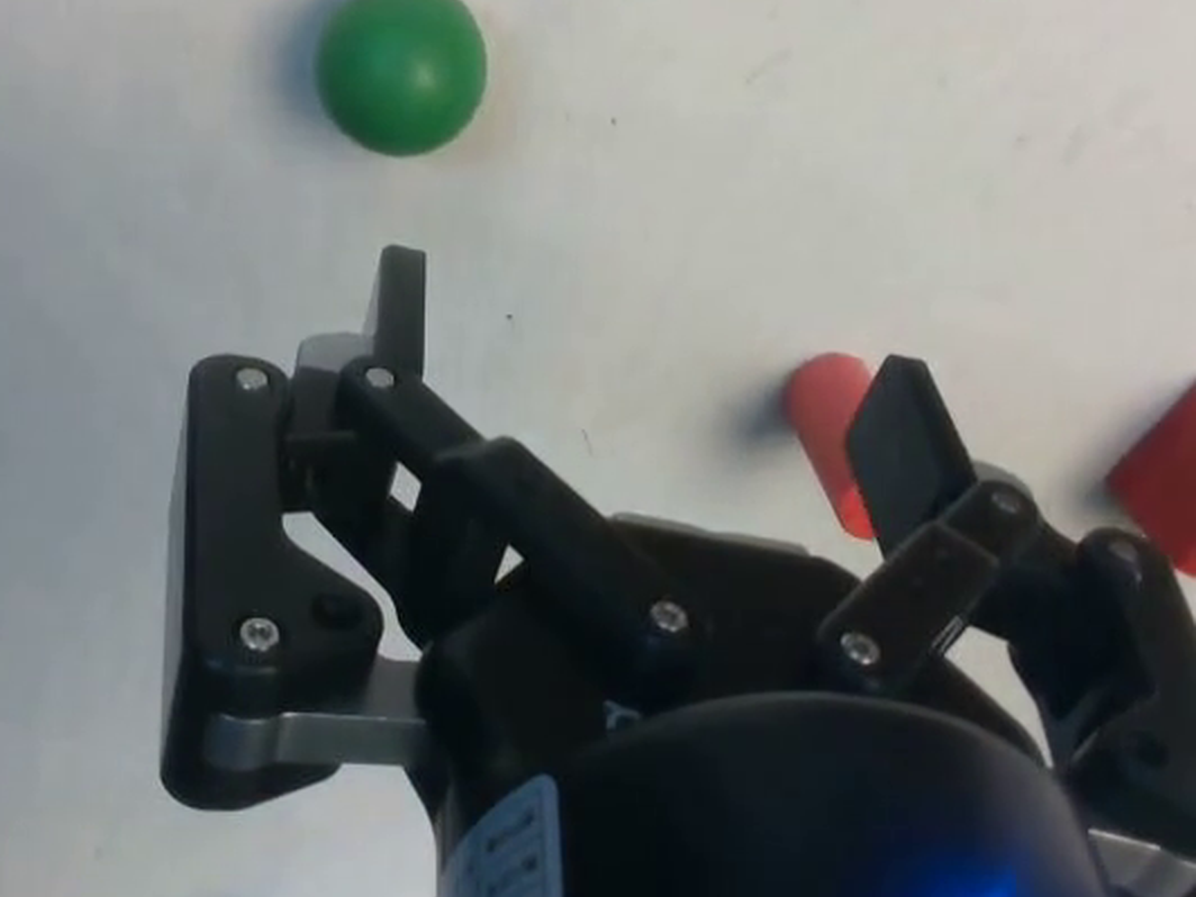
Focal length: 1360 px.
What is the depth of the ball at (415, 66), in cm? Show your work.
Real size ≈ 4.1 cm
Opposite edges: (318, 66), (484, 66)
Apparent size = 484 - 318 = 166 px
Distance from the camera = focal length × real size / apparent size = 1360 × 4.1 / 166 = 33.6 cm
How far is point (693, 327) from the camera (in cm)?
43.0
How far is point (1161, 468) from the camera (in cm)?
46.1
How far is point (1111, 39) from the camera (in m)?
0.385
